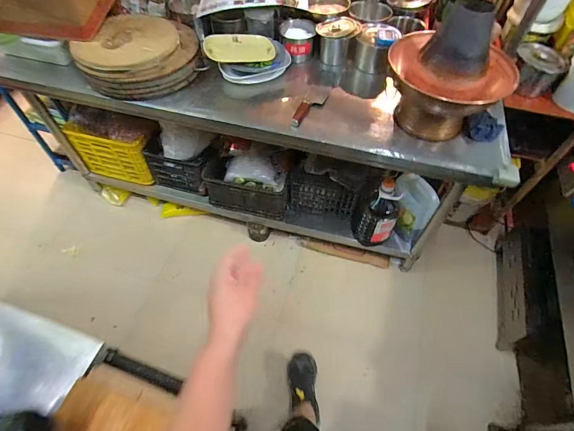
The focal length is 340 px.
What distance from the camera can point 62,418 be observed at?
559mm

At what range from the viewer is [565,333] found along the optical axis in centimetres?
101.8

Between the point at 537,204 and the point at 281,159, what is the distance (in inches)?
40.95

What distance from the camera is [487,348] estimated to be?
1373 millimetres

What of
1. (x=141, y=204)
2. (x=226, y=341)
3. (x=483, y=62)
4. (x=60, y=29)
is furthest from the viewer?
(x=141, y=204)

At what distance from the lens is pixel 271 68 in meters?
1.116

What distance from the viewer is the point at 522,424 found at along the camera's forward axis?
122.7cm

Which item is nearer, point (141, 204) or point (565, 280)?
point (565, 280)

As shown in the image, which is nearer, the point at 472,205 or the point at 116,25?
the point at 116,25

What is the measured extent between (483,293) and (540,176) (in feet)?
1.776

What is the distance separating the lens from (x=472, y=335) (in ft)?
4.611

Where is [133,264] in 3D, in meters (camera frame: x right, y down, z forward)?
(-0.763, 0.245, 1.675)

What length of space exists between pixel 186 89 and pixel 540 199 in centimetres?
135.9

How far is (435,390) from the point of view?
1310 millimetres

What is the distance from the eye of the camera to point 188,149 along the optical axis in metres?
1.390

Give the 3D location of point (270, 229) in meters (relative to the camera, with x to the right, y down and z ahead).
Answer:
(-0.079, 0.064, 1.593)

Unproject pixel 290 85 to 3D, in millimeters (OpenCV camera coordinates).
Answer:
(14, -480, 1247)

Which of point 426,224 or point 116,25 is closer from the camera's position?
point 116,25

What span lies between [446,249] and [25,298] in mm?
1940

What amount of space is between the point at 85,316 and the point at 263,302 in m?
0.792

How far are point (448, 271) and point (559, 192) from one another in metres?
0.524

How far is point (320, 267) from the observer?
154.5 centimetres

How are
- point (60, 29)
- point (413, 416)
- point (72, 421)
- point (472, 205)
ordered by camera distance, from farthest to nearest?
point (472, 205) → point (413, 416) → point (60, 29) → point (72, 421)
